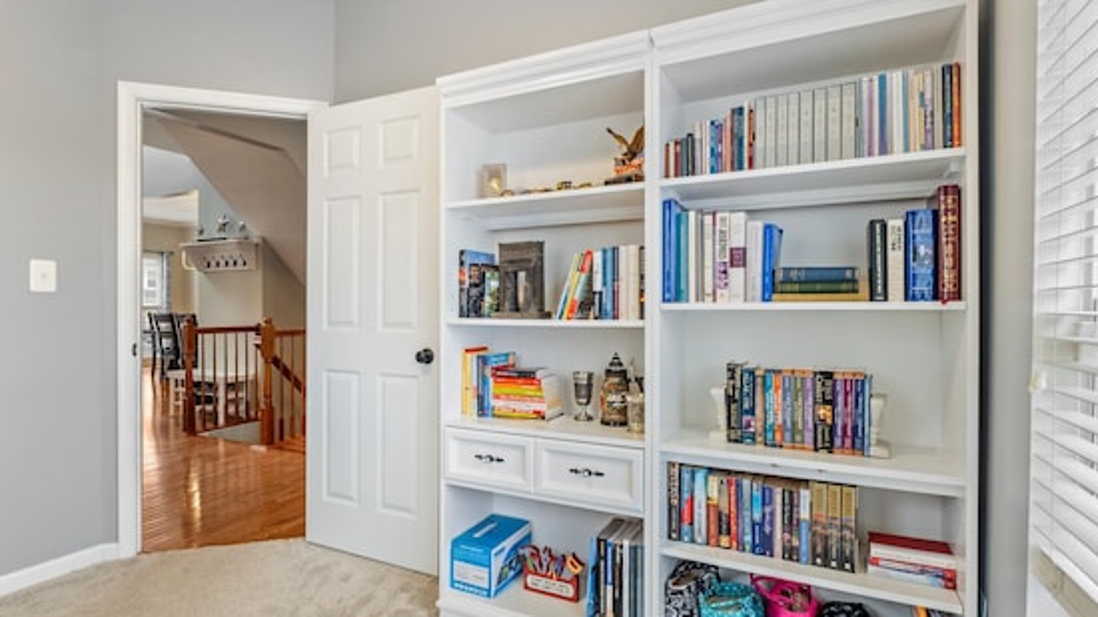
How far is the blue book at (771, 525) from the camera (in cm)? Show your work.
Opposite edges: (771, 483), (771, 557)
Actual span ≈ 20.3 cm
Span in the image = 557 − 483 = 74 px
Focal length ≈ 590 px
Distance from the camera = focal length × actual span / span in the image = 590 × 20.3 / 74 = 161.9 cm
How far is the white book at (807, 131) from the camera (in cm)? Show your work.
Opposite edges: (807, 90), (806, 164)
Actual span ≈ 20.4 cm
Span in the image = √((807 − 806)² + (164 − 90)²) = 74 px
Distance from the camera = focal length × actual span / span in the image = 590 × 20.4 / 74 = 162.6 cm
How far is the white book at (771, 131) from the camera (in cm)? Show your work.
Opposite edges: (771, 96), (769, 167)
Actual span ≈ 19.8 cm
Span in the image = √((771 − 769)² + (167 − 96)²) = 71 px
Distance from the camera = focal length × actual span / span in the image = 590 × 19.8 / 71 = 164.5 cm
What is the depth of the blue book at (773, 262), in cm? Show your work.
Opposite edges: (772, 223), (769, 301)
Actual span ≈ 22.0 cm
Span in the image = √((772 − 769)² + (301 − 223)²) = 78 px
Distance from the camera = focal length × actual span / span in the image = 590 × 22.0 / 78 = 166.4 cm
